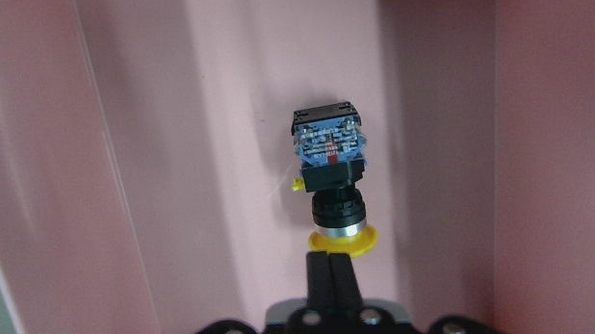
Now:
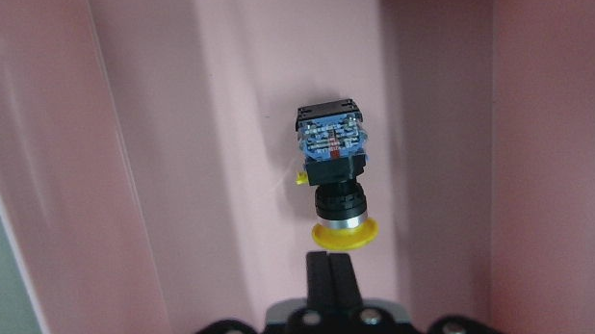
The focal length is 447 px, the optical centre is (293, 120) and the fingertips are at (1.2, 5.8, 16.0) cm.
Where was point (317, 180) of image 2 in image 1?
[314, 186]
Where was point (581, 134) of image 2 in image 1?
[589, 135]
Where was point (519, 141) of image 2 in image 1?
[523, 144]
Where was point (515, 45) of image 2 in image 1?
[519, 45]
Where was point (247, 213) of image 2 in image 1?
[242, 220]
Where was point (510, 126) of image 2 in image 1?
[514, 128]
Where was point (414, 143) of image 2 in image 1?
[414, 147]
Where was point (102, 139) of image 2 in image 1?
[89, 141]
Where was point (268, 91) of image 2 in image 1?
[263, 94]
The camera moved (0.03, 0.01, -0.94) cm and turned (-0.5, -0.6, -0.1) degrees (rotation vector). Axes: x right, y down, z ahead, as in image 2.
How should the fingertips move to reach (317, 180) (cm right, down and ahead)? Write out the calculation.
Same point in image 1: (314, 186)
Lens distortion: small
Corrected for the turn = (314, 186) rotated by (0.5, 0.6, 0.1) degrees = (319, 182)
Parallax in x = 319 - 317 = 2 px, too small to triangulate
Depth by eye ≈ 23.2 cm
Right of the camera = (x - centre x) · depth / focal length = (317 - 293) · 23.2 / 447 = 1.2 cm
Down from the camera = (y - centre y) · depth / focal length = (180 - 120) · 23.2 / 447 = 3.1 cm
Offset = (right, down, depth) - fingertips = (1.2, 3.1, 23.2) - (1.2, 5.8, 16.0) = (0.0, -2.7, 7.2) cm
Between the fingers? no
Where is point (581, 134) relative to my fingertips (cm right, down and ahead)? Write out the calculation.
Same point in image 1: (589, 135)
Lens distortion: small
Corrected for the turn = (589, 135) rotated by (0.5, 0.6, 0.1) degrees = (596, 132)
Parallax in x = 596 - 581 = 15 px
Pixels from centre = 596 - 293 = 303 px
Depth = (focal length · move right - pixels from centre · move ahead) / parallax = (447 · 0.03 - 303 · (-0.94)) / 15 = (13.41 - (-284.82)) / 15 = 298.23 / 15 = 19.9 cm
Right of the camera = (x - centre x) · depth / focal length = (581 - 293) · 19.9 / 447 = 12.8 cm
Down from the camera = (y - centre y) · depth / focal length = (134 - 120) · 19.9 / 447 = 0.6 cm
Offset = (right, down, depth) - fingertips = (12.8, 0.6, 19.9) - (1.2, 5.8, 16.0) = (11.6, -5.2, 3.9) cm
Between the fingers? no
